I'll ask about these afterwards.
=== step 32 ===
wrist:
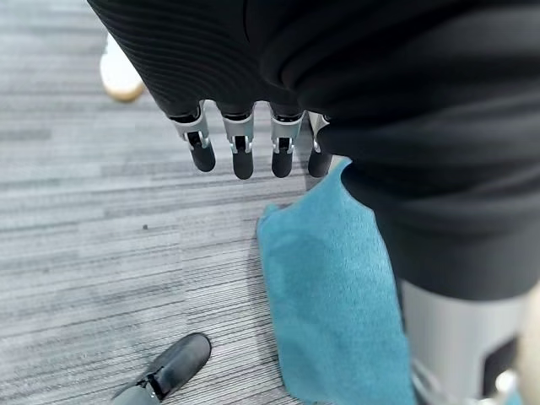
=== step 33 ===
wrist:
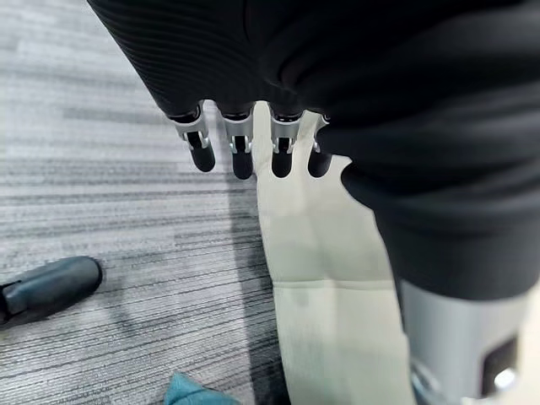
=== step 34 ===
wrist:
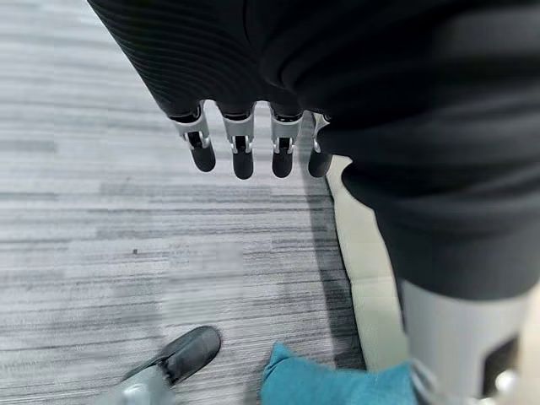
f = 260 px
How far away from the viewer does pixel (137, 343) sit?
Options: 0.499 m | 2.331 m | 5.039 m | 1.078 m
0.499 m
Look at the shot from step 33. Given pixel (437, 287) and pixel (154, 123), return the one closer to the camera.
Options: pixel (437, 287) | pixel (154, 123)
pixel (437, 287)
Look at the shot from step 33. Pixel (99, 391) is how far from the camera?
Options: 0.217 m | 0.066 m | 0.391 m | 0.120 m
0.391 m
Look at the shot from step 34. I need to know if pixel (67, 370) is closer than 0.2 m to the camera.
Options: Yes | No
No
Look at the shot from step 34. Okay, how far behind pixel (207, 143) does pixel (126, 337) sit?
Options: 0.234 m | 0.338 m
0.338 m
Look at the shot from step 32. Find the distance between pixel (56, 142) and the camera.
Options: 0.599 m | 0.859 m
0.599 m
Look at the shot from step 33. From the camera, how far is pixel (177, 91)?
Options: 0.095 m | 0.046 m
0.095 m
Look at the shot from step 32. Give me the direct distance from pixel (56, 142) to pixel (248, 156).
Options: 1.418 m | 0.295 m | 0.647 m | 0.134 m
0.647 m
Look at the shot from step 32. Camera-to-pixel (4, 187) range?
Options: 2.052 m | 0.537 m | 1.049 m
0.537 m
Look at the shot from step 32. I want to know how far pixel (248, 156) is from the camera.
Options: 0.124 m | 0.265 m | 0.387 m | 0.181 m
0.181 m
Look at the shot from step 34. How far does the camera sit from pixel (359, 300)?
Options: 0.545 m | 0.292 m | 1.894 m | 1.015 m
0.545 m
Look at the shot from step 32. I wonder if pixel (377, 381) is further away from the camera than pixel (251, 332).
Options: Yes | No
No
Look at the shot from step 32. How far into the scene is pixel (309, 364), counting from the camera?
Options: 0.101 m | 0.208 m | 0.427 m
0.427 m
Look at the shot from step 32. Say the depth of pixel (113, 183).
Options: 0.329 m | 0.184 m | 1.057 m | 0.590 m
0.590 m
